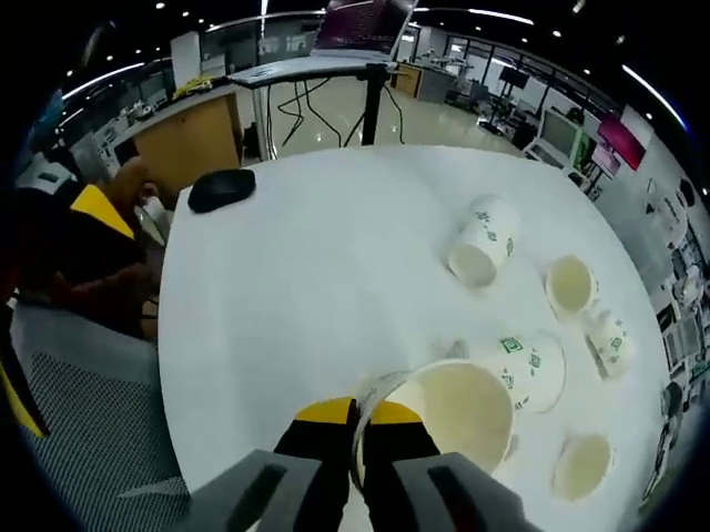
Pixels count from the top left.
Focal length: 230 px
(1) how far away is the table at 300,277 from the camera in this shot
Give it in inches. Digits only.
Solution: 8
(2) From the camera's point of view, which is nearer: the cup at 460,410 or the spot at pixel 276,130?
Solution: cup at 460,410
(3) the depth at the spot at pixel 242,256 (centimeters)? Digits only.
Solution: 22
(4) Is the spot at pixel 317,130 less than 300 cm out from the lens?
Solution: yes
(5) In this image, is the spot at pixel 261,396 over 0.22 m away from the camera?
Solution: no
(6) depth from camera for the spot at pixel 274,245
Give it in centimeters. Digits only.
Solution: 23
